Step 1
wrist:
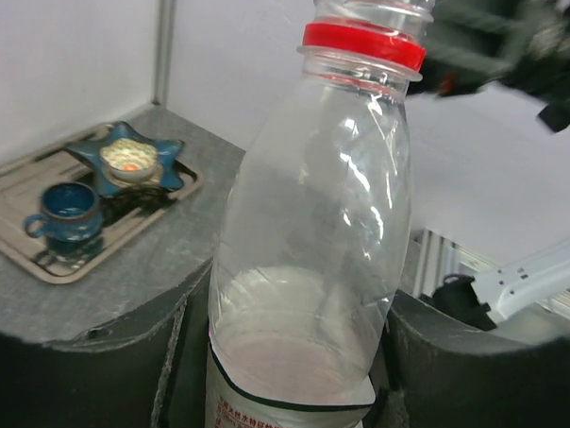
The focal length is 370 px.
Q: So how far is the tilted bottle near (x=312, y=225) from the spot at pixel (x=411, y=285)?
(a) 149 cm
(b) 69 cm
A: b
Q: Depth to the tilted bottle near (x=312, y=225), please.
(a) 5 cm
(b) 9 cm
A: b
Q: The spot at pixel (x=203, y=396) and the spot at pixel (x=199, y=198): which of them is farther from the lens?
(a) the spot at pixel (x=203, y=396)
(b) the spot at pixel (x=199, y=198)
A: b
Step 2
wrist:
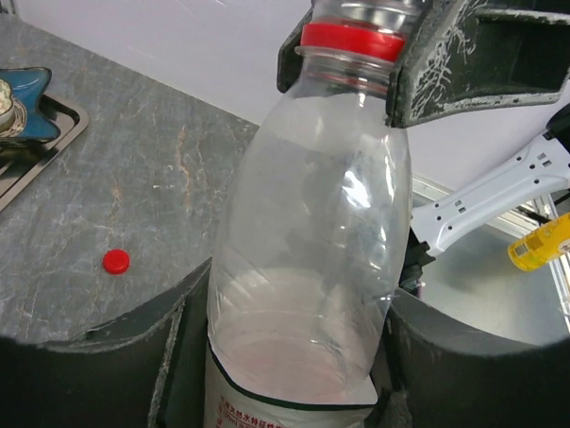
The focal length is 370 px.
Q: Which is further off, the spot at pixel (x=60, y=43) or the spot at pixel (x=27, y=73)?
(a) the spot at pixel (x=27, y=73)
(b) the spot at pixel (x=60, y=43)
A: b
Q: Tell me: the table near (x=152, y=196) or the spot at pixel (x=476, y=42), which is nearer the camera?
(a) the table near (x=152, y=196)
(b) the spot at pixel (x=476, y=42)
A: b
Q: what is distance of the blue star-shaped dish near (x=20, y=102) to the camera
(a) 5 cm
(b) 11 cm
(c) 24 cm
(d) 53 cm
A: d
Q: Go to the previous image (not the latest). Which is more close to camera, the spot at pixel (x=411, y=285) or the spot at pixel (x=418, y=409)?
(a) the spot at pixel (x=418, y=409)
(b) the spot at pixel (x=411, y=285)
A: a
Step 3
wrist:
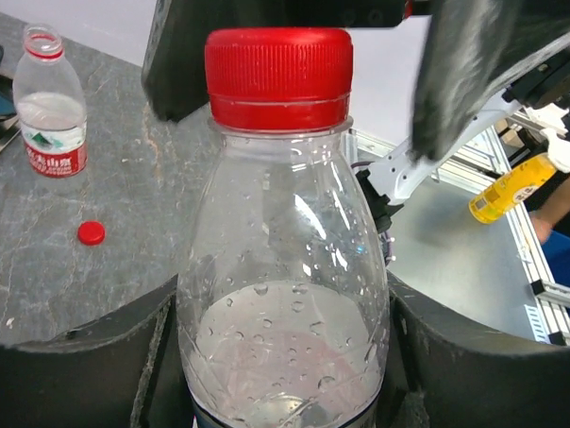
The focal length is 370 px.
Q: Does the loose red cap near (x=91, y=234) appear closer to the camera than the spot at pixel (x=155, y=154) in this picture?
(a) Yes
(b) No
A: a
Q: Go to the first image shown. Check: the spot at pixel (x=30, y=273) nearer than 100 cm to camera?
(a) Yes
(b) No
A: a
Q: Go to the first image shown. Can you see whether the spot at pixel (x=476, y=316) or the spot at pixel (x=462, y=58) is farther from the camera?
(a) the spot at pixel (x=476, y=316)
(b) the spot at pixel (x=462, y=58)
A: a
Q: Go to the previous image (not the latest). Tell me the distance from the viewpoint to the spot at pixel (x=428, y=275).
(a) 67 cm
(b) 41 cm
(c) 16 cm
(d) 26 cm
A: a
